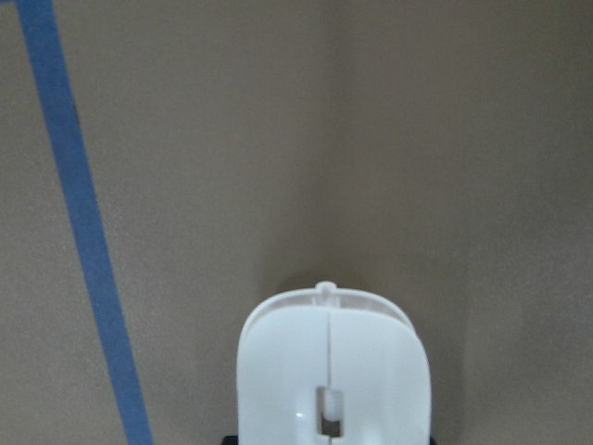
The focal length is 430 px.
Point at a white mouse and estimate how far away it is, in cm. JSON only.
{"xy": [332, 363], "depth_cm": 12.5}
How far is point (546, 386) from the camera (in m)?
0.143
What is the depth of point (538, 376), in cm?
14.3
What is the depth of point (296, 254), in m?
0.133
